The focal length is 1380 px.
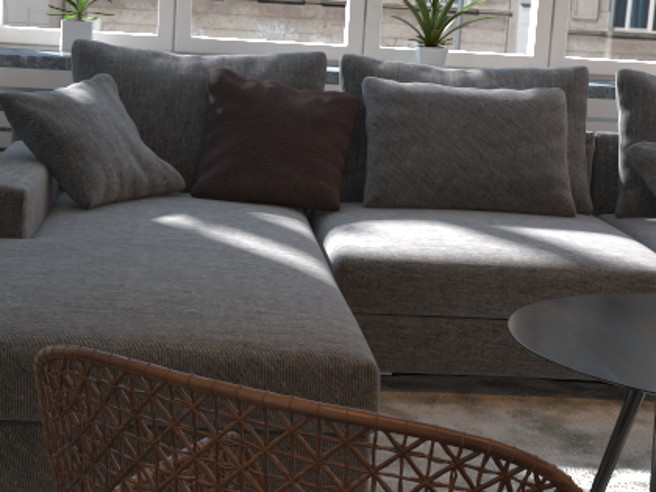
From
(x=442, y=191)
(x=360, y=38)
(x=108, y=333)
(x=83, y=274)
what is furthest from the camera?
(x=360, y=38)

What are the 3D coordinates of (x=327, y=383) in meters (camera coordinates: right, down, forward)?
(0.00, 0.26, 2.64)

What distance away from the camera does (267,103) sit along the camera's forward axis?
426 cm

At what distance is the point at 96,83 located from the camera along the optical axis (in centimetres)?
420

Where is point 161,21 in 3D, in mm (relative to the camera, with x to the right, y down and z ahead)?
(-600, -811, 4941)

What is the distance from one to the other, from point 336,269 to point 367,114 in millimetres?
848

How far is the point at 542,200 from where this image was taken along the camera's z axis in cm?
428

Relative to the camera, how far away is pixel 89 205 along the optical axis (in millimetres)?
3860

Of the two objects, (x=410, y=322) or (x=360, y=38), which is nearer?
(x=410, y=322)

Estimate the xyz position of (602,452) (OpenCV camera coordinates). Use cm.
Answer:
(67, 51, 345)

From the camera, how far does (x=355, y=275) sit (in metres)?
3.62

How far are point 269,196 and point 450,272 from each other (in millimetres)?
739

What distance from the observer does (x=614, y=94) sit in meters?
4.83

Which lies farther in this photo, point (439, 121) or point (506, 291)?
point (439, 121)

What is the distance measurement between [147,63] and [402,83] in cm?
81

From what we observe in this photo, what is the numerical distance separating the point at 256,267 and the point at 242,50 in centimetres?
190

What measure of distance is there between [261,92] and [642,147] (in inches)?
47.8

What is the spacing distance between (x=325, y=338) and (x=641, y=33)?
52.6 metres

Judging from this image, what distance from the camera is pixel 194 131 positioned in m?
4.30

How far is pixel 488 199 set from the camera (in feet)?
14.0

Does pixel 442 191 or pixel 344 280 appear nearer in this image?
pixel 344 280

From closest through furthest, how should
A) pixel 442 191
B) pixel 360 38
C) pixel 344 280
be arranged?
pixel 344 280, pixel 442 191, pixel 360 38

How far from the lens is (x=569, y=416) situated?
371cm
